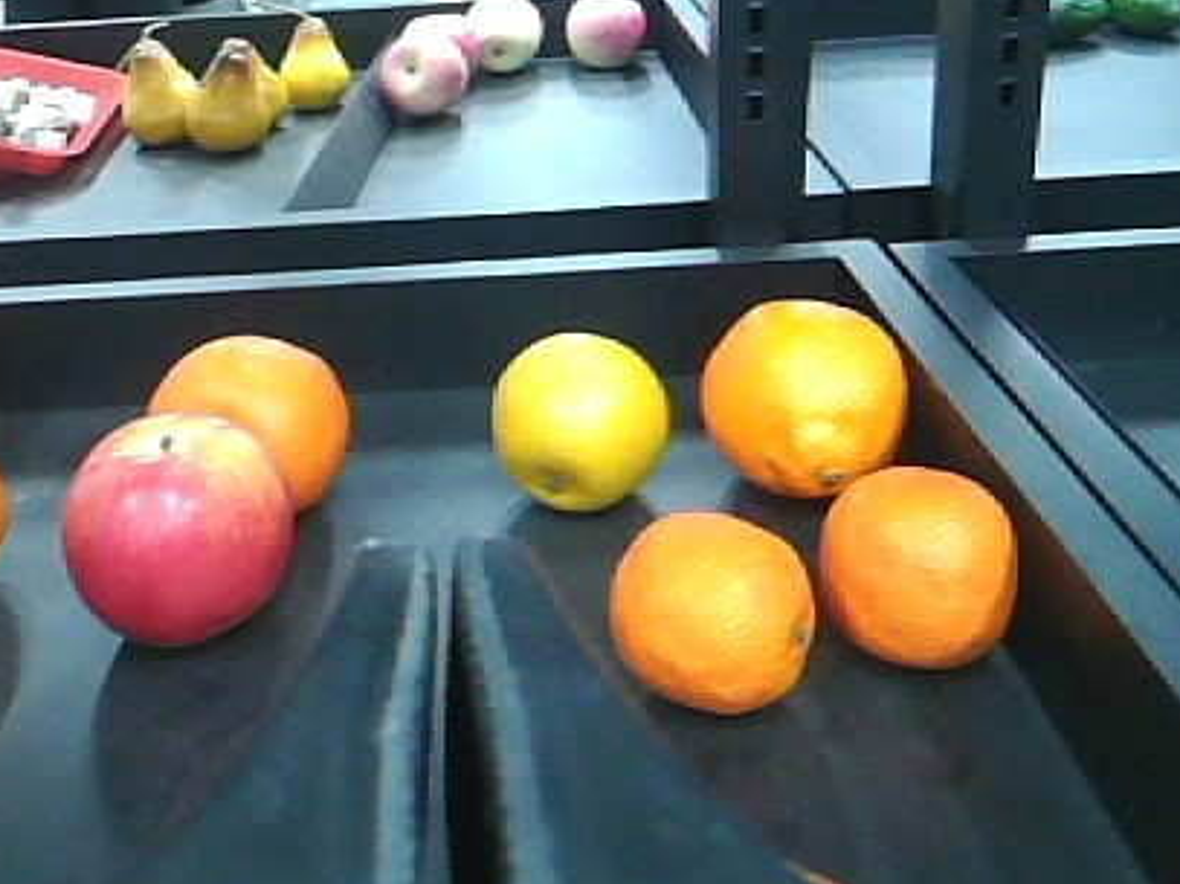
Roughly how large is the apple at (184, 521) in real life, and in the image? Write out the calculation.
True span ≈ 9.2 cm
Edge pixels: (76, 587), (274, 468)
Apparent span = √((274 - 76)² + (587 - 468)²) = 231 px
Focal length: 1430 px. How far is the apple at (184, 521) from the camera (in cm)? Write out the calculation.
Distance = focal length × true span / apparent span = 1430 × 9.2 / 231 = 57.0 cm
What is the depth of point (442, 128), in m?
1.354
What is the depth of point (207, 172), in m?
1.259
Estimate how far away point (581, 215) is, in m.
0.906
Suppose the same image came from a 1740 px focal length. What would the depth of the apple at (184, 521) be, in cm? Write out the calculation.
Distance = focal length × true span / apparent span = 1740 × 9.2 / 231 = 69.3 cm
